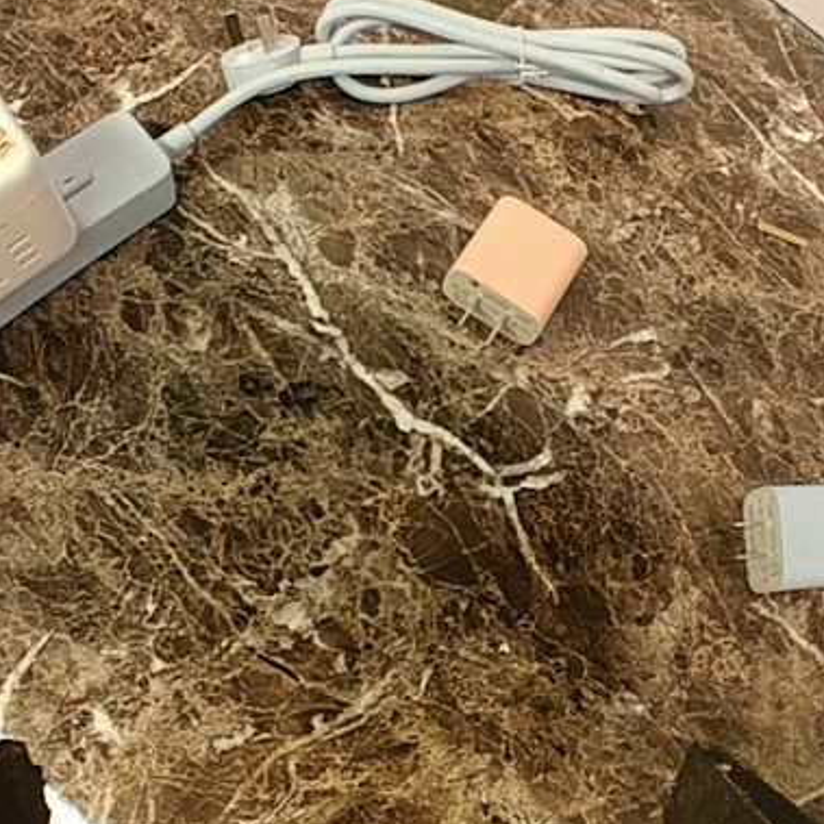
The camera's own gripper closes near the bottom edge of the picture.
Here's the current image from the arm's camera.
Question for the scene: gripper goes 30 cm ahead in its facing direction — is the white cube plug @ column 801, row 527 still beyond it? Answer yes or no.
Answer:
No.
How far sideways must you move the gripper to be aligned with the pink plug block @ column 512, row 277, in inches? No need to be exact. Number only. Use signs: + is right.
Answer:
+2
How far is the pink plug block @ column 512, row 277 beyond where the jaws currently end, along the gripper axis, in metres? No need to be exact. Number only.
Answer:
0.21
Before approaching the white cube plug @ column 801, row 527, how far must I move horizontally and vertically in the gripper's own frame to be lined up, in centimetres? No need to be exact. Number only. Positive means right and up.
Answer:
(+17, -6)
